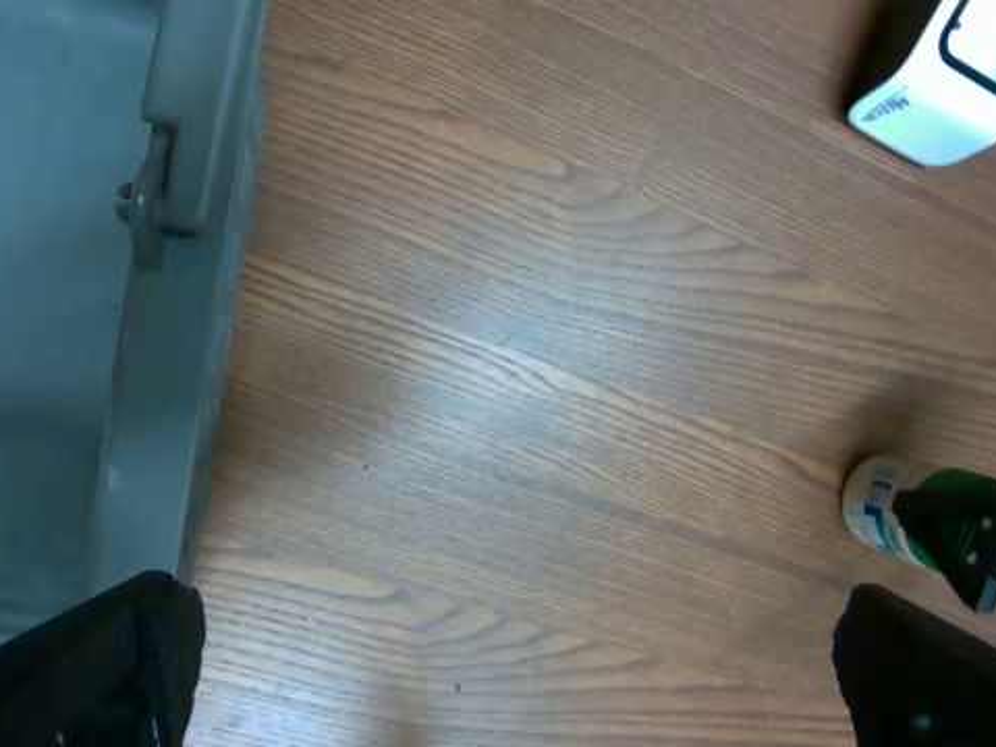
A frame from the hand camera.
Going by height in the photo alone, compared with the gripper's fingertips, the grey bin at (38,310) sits higher.
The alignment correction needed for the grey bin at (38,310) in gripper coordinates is 26 cm left and 5 cm down.
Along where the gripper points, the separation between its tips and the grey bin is 27 cm.
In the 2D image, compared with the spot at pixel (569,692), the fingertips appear higher.
